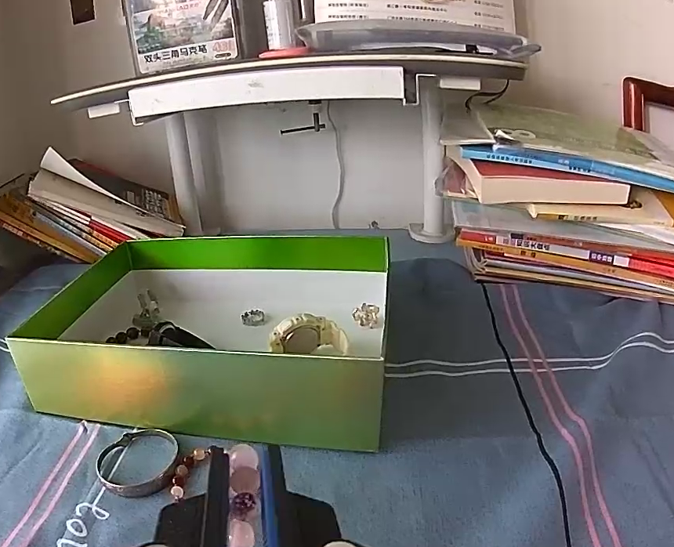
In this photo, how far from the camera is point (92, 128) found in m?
0.690

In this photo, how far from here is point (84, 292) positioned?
401 mm

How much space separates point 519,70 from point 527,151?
8.1cm

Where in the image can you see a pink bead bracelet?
[241, 535]

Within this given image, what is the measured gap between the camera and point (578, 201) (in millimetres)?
443

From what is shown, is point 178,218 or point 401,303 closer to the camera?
point 401,303

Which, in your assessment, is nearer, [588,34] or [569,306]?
[569,306]

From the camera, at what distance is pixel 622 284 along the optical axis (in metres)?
0.476

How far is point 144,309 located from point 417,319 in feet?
0.871

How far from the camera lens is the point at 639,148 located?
46.4 centimetres

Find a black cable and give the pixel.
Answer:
[559,480]

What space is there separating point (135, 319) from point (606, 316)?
484 millimetres

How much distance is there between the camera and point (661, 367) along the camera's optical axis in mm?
362

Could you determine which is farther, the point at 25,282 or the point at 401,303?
the point at 25,282

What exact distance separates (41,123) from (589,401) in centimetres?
84.7

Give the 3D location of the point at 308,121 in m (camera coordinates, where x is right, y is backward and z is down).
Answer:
(-0.035, -0.680, -0.221)

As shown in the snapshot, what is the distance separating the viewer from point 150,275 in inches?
19.19

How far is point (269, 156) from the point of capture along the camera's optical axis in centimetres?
70.6

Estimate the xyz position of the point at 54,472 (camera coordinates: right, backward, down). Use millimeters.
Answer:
(-192, -270, 134)
